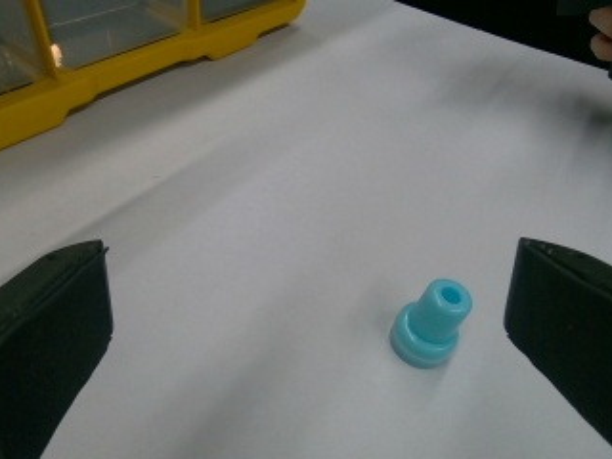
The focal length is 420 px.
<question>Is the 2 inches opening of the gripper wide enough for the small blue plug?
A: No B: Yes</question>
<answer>B</answer>
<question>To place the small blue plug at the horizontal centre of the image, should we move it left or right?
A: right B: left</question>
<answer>B</answer>
